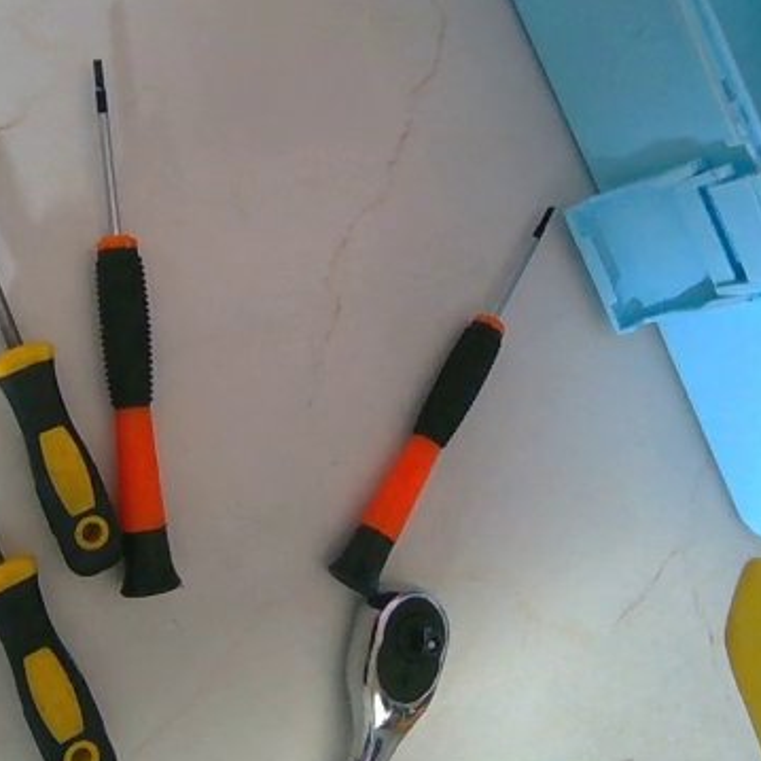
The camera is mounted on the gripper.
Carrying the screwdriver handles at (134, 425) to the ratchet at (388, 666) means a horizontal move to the right in the frame.
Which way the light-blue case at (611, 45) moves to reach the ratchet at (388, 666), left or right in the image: left.
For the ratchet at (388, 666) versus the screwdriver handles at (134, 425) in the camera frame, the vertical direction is down.
